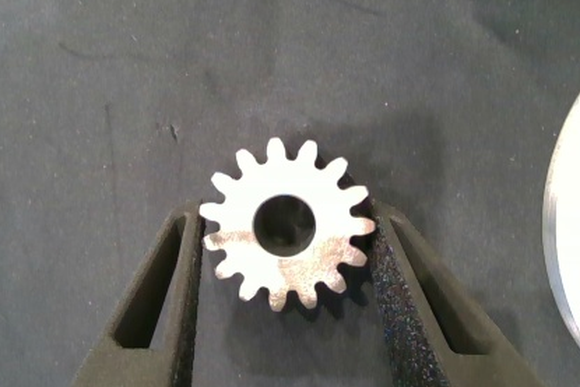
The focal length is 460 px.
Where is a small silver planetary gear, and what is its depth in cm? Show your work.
Location: (303, 252)
Endpoints: (276, 138), (297, 292)
Apparent span = sqrt((297 - 276)^2 + (292 - 138)^2) = 155 px
Real span: about 3.8 cm
Depth = focal length * real span / apparent span = 460 * 3.8 / 155 = 11.3 cm
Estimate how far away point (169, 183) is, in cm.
13.6
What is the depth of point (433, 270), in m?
0.096
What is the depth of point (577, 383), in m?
0.129
